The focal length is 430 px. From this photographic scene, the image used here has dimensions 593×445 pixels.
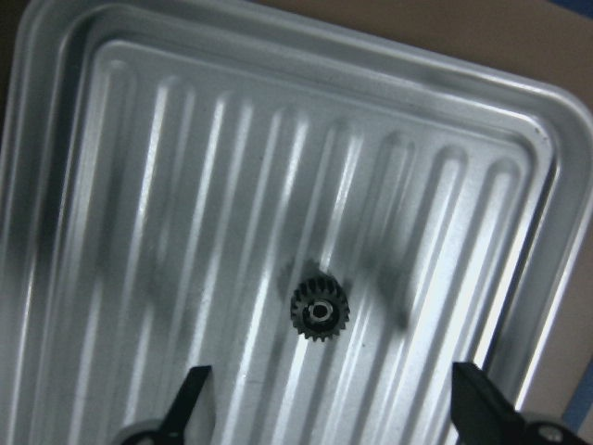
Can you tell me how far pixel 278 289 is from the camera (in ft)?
0.539

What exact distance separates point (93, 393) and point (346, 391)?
0.100 metres

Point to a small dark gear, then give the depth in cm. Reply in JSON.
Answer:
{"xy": [320, 312], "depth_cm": 15.7}

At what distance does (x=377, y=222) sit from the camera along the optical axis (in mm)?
161

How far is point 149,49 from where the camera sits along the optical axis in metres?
0.148

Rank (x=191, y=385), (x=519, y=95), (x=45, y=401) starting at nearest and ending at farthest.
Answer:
(x=191, y=385)
(x=519, y=95)
(x=45, y=401)

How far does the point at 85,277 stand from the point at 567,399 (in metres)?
0.199

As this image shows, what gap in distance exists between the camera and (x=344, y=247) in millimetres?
162

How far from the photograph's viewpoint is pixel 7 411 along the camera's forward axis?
0.168m

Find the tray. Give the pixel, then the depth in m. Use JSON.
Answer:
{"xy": [140, 139], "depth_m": 0.153}

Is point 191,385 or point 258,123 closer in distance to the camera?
point 191,385

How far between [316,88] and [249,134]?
0.029 metres

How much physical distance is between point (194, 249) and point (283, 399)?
0.070 meters

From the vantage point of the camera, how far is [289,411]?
0.569ft

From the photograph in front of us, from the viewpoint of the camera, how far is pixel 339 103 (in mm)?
153

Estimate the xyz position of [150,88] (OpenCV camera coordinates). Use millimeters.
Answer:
(-51, -47, 150)

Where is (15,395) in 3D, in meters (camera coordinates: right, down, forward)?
(-0.111, 0.068, 0.168)

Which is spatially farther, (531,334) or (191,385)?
(531,334)

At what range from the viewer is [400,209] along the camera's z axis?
0.160m
